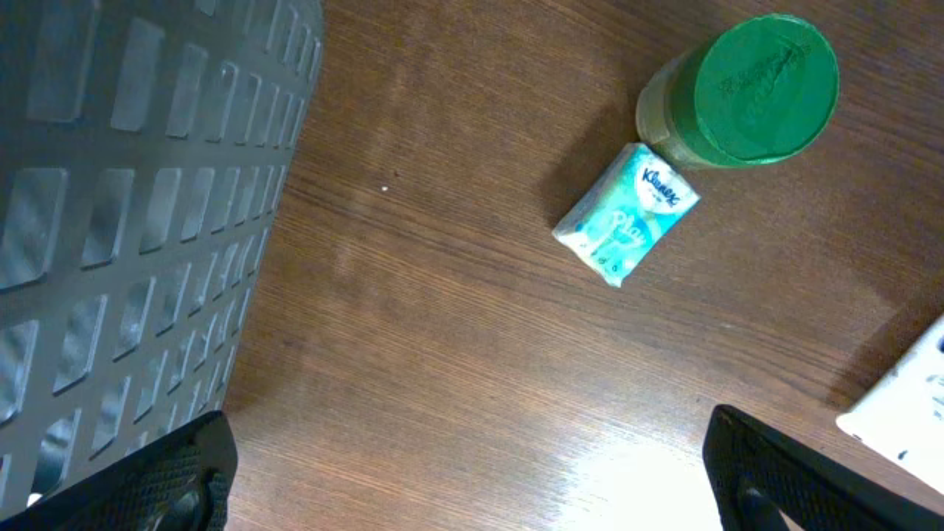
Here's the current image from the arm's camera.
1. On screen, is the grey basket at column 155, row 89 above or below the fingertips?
above
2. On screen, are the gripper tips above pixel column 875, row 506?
yes
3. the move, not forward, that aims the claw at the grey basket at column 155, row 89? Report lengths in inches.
3.2 to the left, 2.3 up
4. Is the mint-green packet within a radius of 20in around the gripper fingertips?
yes
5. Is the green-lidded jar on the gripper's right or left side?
right
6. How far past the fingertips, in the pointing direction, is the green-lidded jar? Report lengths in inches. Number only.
6.2
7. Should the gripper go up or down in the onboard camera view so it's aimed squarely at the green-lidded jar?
up
